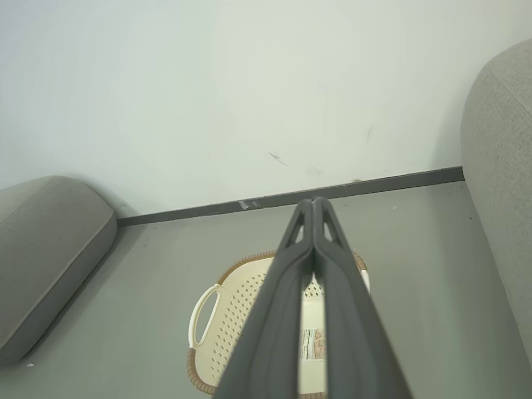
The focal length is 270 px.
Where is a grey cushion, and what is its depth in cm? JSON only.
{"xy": [16, 255], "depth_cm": 69.2}
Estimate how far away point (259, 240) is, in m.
0.779
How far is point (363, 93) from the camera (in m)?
0.556
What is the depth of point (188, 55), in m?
0.574
